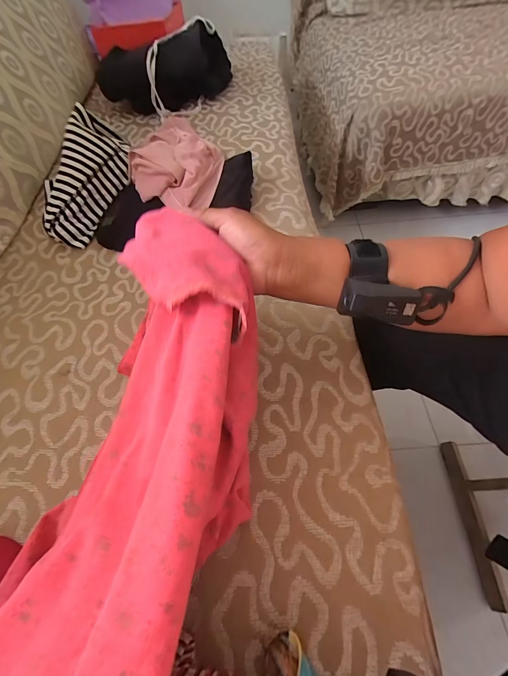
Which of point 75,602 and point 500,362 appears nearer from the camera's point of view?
point 75,602

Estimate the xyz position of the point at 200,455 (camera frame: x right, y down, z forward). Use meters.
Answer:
(-0.032, 0.071, 0.187)

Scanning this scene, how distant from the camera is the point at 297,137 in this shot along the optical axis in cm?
121.1

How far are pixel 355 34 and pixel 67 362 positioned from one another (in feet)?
3.963

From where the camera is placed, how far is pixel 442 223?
1096 millimetres

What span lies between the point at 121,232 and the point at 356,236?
85.0 centimetres

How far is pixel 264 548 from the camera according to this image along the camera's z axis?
28.8 cm

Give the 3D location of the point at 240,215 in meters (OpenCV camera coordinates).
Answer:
(-0.013, -0.123, 0.309)

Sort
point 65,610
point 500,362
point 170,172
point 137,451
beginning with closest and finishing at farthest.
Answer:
point 65,610 → point 137,451 → point 500,362 → point 170,172

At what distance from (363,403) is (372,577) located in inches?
6.61

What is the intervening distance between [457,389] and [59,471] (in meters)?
0.495

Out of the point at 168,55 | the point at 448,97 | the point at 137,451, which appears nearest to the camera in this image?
the point at 137,451

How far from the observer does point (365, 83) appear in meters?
0.799

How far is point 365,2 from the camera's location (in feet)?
3.018

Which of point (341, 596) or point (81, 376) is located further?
point (81, 376)

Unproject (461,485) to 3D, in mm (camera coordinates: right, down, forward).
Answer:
(442, 313, 658)

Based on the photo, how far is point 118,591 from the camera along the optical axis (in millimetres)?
145

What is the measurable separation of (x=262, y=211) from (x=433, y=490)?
68.1 centimetres

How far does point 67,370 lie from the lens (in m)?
0.409

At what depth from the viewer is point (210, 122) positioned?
0.711 metres

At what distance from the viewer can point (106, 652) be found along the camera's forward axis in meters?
0.128

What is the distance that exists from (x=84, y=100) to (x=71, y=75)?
0.072 meters
